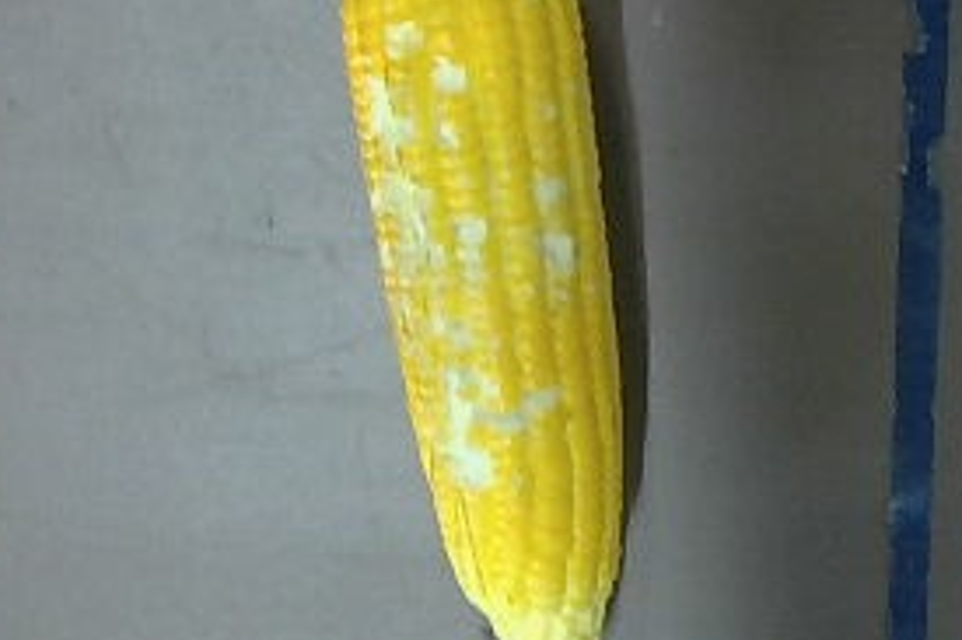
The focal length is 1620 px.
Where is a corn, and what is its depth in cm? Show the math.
Pixel: (463, 29)
Edges: (394, 324), (609, 293)
Size in the image = sqrt((609 - 394)^2 + (324 - 293)^2) = 217 px
Actual size: about 4.6 cm
Depth = focal length * actual size / size in the image = 1620 * 4.6 / 217 = 34.3 cm
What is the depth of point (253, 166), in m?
0.374
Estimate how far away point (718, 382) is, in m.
0.387
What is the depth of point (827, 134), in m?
0.372
